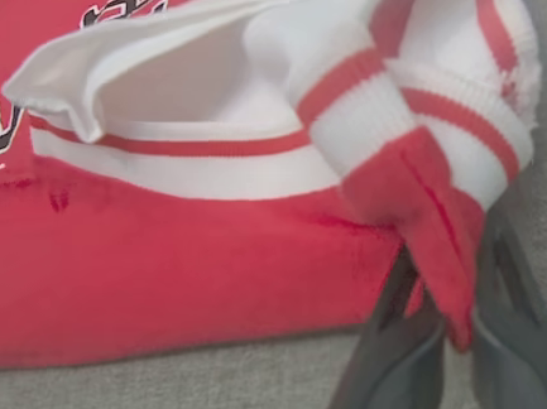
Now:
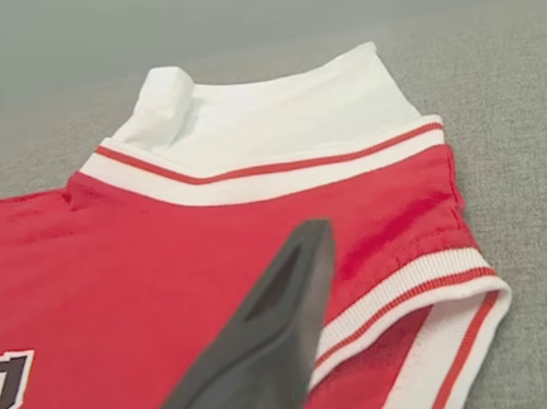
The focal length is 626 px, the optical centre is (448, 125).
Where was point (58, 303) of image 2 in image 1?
hidden
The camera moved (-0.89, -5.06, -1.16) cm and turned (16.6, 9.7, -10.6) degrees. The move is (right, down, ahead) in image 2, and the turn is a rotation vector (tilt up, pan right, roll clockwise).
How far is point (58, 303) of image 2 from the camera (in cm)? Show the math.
Same point in image 1: hidden, so can't triangulate
Depth ≈ 21.4 cm
